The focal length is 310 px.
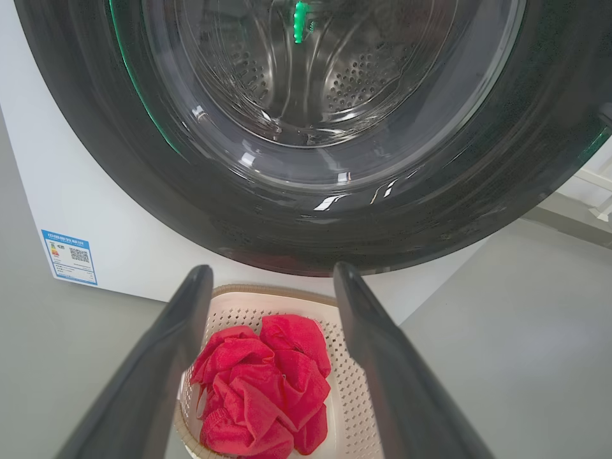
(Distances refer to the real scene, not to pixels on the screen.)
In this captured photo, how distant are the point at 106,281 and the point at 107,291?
0.04 metres

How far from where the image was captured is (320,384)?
0.43 m

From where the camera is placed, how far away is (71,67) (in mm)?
224

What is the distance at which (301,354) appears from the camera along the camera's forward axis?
0.42 m

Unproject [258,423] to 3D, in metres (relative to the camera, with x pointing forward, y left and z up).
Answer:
(0.298, 0.046, -0.189)

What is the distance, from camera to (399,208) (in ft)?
1.09

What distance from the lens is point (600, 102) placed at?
25.1 cm

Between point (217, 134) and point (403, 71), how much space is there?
194 millimetres

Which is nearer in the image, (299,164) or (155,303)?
(299,164)

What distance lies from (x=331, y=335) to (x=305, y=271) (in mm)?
176

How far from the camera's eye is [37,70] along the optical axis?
24.8 centimetres

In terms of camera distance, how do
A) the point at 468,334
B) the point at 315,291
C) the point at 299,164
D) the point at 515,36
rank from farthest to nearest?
the point at 468,334, the point at 315,291, the point at 299,164, the point at 515,36

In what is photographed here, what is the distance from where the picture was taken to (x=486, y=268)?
0.94 metres

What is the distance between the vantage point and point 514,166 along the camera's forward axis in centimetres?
29.4

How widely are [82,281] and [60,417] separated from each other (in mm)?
198

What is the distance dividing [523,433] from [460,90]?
1.972ft

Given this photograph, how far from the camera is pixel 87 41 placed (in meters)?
0.22

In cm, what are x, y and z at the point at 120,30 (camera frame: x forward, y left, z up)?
(22.6, 14.9, 16.1)

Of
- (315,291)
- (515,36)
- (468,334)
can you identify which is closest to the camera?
(515,36)

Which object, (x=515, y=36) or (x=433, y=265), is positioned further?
(x=433, y=265)

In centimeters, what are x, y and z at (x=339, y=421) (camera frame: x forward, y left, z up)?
(47.3, -5.0, -28.9)

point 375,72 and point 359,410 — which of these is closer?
point 375,72

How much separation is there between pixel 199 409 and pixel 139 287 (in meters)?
0.22
